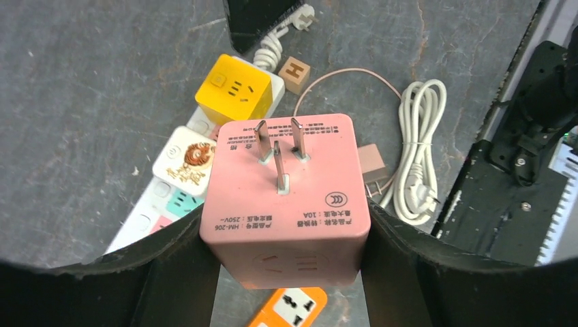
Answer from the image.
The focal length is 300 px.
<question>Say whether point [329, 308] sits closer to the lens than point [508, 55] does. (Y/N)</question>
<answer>Y</answer>
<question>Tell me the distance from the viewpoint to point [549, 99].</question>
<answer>Around 0.338 m.</answer>
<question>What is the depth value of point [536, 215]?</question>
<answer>0.353 m or so.</answer>
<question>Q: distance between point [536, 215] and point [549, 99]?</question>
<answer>About 0.139 m.</answer>
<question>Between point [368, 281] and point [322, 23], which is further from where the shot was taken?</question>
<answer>Point [322, 23].</answer>
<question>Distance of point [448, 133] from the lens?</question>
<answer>Around 0.380 m.</answer>
